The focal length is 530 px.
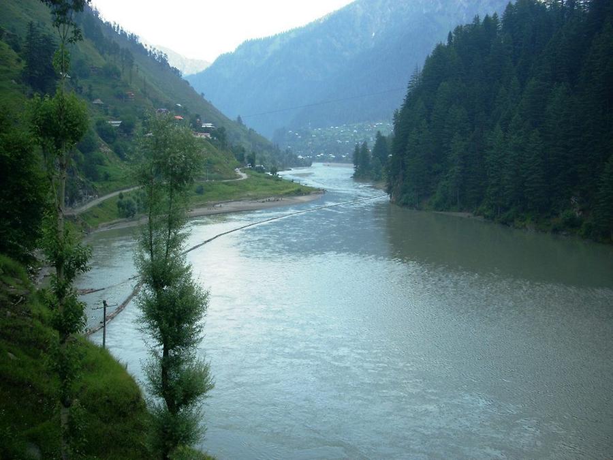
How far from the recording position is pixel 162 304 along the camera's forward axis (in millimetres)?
21984

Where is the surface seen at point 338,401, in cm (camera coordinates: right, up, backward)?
(179, -952, -2919)

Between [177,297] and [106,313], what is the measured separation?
22938 mm

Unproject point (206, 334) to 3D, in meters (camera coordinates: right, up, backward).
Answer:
(-7.22, -7.49, -37.84)

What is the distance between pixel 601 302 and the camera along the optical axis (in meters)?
45.9

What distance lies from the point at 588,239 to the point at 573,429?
2088 inches

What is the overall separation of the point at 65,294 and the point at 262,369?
18.7 metres

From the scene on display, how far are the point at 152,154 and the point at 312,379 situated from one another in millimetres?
16859

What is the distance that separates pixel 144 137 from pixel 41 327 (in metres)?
11.8

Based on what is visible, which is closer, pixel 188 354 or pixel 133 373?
pixel 188 354

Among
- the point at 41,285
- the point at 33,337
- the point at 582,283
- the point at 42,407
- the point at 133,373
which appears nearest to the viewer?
the point at 42,407

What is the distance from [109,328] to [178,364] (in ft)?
64.2

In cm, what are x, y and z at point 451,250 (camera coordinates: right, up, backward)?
(1906, -269, -6931)

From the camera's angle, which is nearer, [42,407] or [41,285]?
[42,407]

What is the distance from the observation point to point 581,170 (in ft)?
252

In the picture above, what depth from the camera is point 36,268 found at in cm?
4428

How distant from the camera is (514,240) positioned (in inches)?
3009

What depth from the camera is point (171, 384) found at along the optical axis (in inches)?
853

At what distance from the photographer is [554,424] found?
89.1 ft

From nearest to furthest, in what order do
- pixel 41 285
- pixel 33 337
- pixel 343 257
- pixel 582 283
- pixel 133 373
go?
pixel 33 337, pixel 133 373, pixel 41 285, pixel 582 283, pixel 343 257

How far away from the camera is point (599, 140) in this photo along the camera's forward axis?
75750 mm

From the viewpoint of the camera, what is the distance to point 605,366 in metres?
33.5

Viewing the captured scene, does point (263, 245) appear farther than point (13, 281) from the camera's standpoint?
Yes
